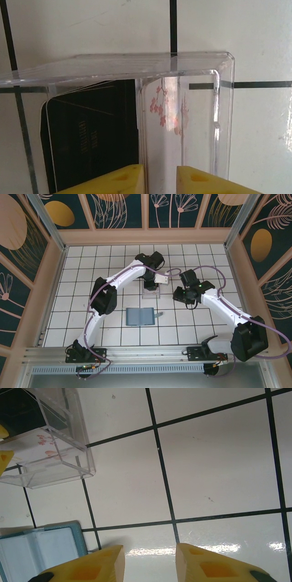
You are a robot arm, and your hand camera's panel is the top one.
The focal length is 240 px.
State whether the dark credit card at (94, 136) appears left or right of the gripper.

Should be left.

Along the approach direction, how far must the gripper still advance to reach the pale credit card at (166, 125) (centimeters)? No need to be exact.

Estimated 3 cm.

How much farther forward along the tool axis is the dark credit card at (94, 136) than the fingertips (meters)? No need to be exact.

About 0.02 m.

